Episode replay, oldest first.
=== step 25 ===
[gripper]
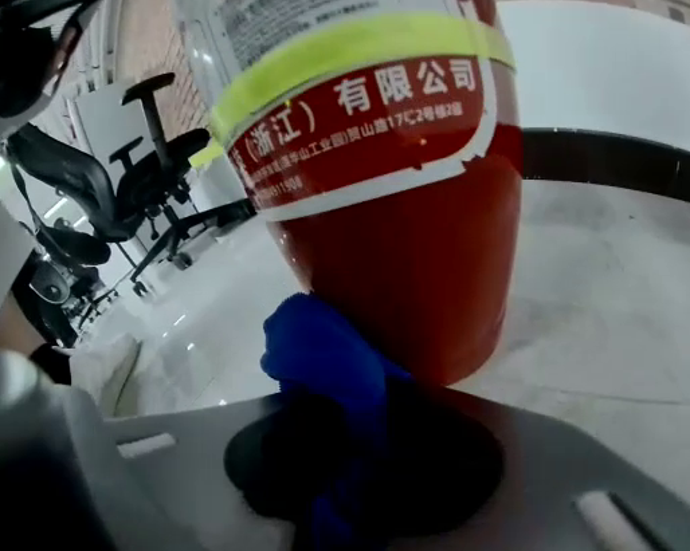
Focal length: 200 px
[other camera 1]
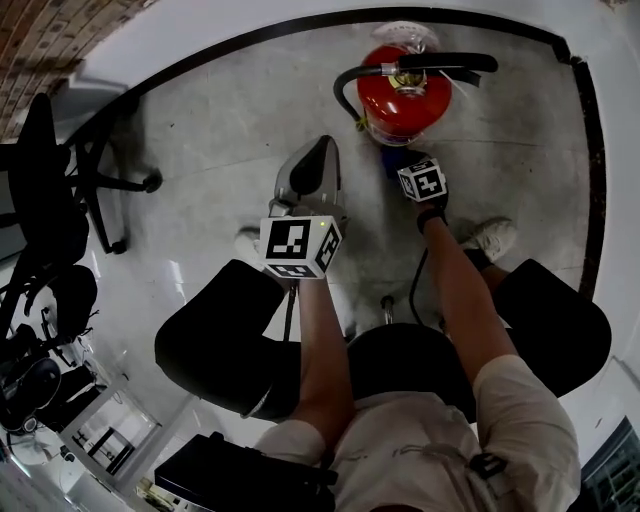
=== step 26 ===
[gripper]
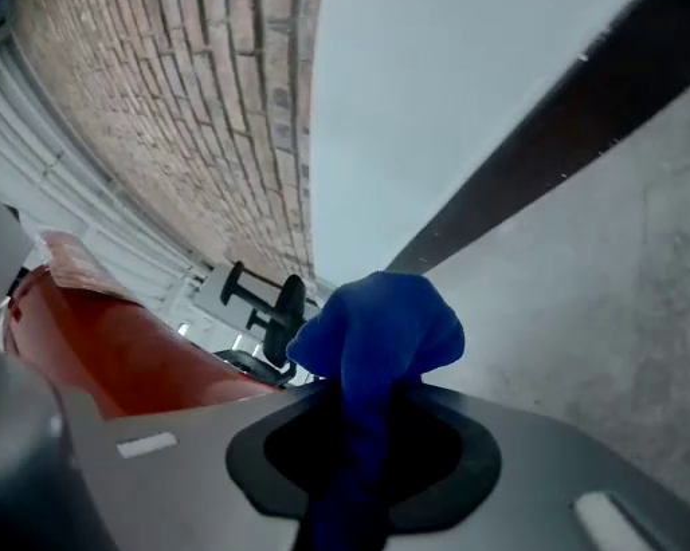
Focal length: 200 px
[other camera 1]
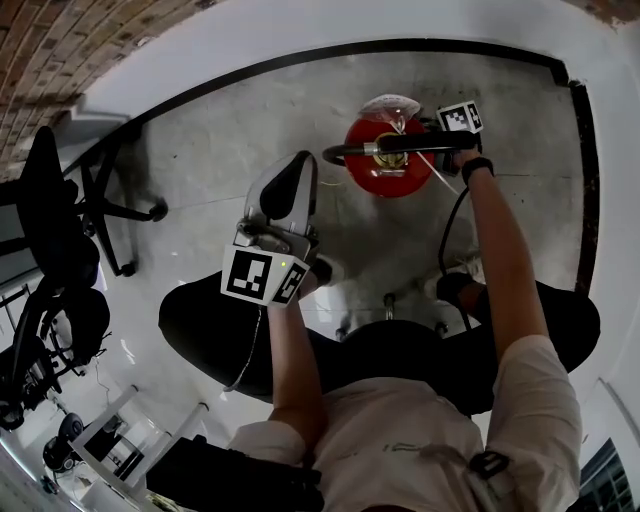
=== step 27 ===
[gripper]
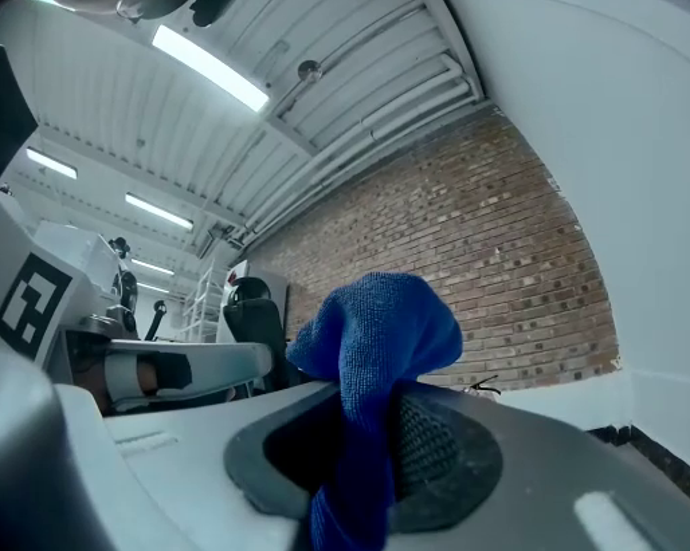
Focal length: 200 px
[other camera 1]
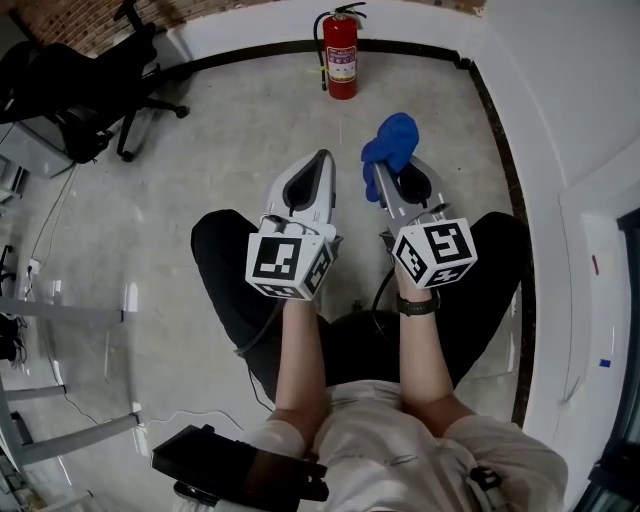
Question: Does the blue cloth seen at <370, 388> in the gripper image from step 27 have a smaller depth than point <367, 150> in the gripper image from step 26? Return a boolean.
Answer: True

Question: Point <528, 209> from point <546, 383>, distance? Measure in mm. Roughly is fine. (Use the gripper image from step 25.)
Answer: 230mm

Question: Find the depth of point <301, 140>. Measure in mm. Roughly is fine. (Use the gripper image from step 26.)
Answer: 348mm

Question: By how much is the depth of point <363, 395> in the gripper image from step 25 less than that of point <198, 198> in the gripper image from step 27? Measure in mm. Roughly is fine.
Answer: 2577mm

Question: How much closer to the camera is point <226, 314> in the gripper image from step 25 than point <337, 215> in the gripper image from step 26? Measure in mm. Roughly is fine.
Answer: 202mm

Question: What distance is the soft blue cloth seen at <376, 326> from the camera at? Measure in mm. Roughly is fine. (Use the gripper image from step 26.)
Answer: 92mm

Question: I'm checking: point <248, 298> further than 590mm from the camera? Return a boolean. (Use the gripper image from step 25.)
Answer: False

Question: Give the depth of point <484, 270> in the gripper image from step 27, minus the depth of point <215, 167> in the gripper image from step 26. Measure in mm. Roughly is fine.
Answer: 451mm

